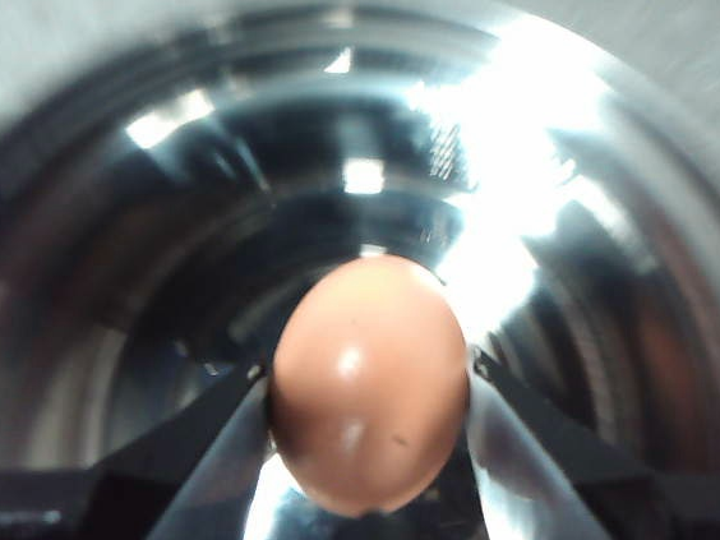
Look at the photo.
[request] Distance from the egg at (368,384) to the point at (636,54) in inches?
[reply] 11.4 inches
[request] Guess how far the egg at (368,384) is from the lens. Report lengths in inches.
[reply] 4.1 inches
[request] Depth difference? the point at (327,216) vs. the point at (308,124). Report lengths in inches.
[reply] 1.5 inches
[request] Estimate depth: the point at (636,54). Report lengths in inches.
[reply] 12.2 inches
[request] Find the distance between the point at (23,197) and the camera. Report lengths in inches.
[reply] 7.2 inches
